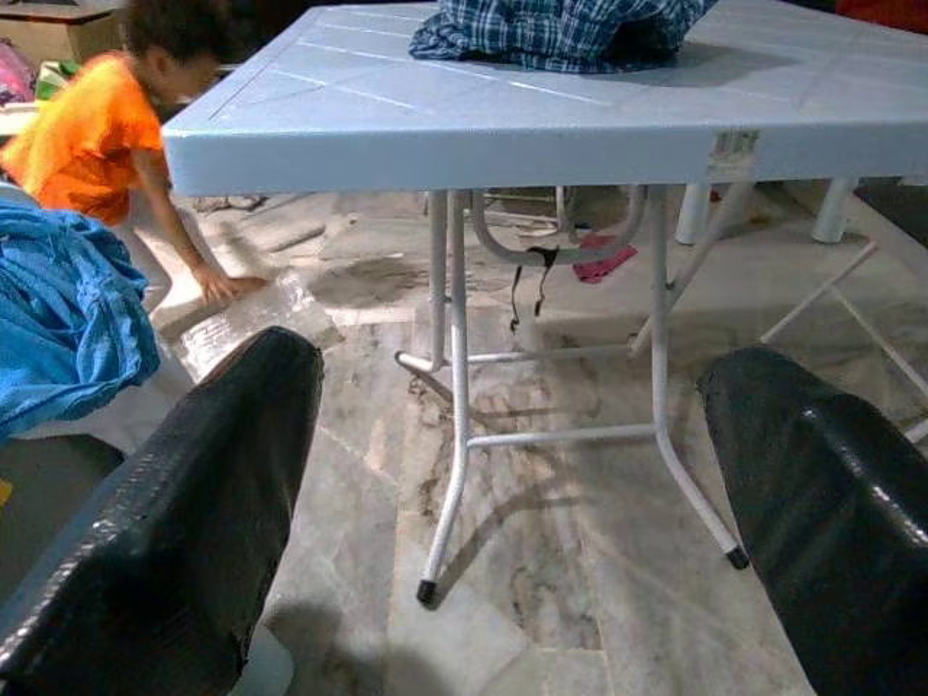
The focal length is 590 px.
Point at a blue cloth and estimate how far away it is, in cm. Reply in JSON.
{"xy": [540, 35], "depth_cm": 50.8}
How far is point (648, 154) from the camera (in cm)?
39.8
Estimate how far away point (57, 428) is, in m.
0.41
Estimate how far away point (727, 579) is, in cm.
94.6
